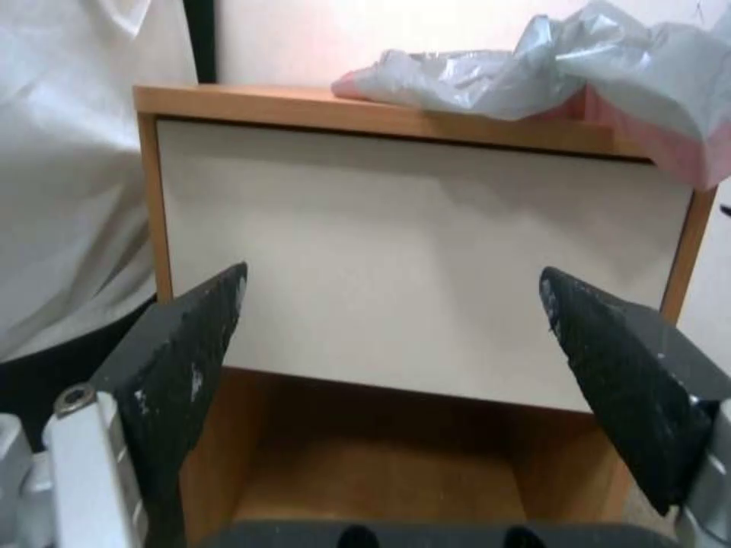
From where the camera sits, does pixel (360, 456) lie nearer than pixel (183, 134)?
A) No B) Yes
A
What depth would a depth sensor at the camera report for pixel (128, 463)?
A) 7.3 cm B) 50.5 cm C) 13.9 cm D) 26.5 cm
A
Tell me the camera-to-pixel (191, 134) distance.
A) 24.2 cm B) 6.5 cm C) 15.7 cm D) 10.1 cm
A
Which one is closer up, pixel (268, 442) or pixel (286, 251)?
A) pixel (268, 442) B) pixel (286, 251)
B
